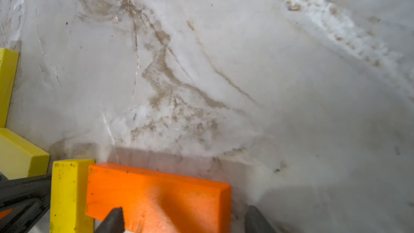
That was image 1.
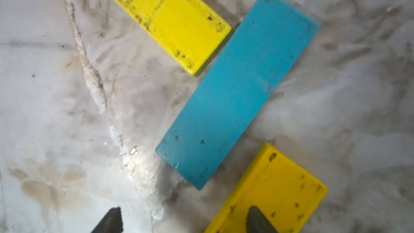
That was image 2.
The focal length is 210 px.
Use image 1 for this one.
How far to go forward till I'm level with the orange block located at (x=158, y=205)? 0.4 in.
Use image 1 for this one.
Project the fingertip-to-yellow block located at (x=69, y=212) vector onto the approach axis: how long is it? Roughly 1.2 in ahead of the tips.
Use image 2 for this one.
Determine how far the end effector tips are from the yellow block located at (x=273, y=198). approx 1.6 in
